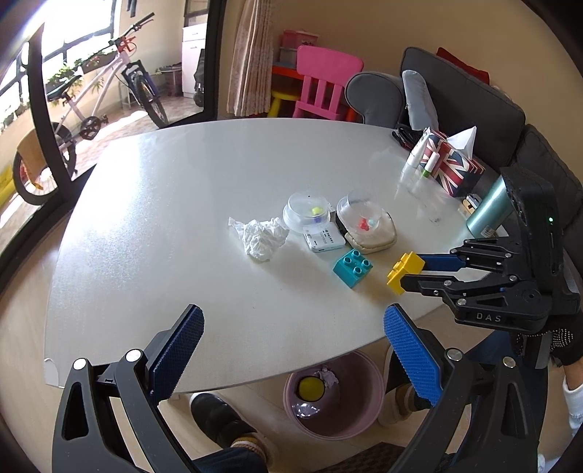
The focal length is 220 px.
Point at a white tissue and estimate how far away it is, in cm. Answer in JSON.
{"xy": [262, 238], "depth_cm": 22.8}
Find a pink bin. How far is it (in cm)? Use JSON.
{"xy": [361, 385], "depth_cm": 45.3}
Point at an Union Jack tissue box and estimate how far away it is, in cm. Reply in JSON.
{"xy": [456, 171], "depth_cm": 39.4}
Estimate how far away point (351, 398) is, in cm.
47.5
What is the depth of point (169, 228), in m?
0.254
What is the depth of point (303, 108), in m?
1.124
